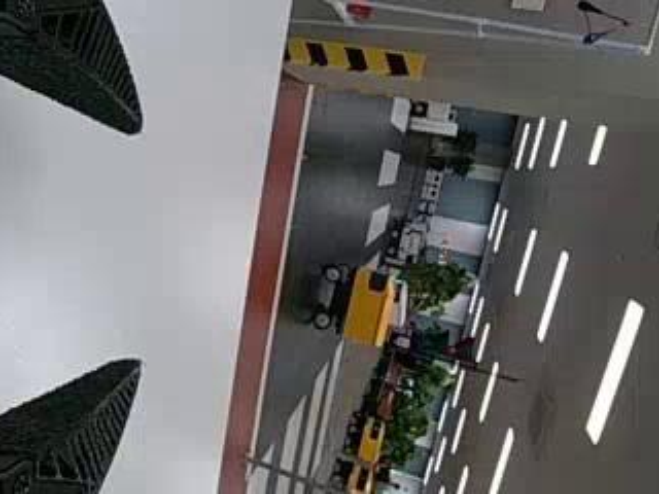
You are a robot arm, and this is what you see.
Q1. Tell me how wide the yellow vehicle at (371, 299) is.
A1. 41 cm.

Q2. How long is the yellow vehicle at (371, 299) in actual size?
A2. 69 cm.

